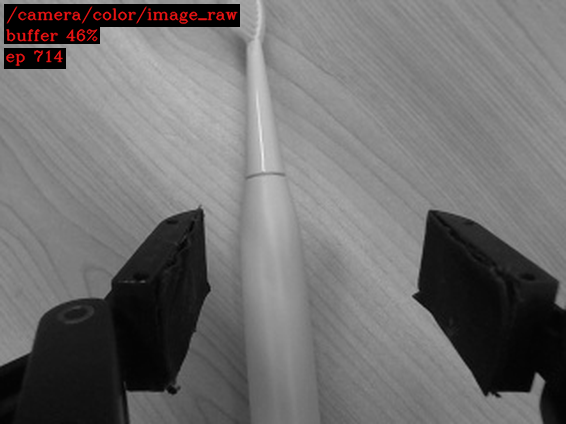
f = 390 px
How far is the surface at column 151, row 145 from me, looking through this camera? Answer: 0.161 meters
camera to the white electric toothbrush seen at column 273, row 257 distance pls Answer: 0.140 meters
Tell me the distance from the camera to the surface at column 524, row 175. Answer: 0.173 meters
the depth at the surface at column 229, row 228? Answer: 0.159 meters
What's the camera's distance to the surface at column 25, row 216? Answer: 0.153 meters
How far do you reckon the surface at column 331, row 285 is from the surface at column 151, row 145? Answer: 0.095 meters
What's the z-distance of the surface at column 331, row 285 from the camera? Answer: 0.160 meters
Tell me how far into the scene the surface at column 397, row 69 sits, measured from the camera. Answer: 0.175 meters
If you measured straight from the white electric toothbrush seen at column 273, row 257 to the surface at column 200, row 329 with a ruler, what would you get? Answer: 0.044 meters
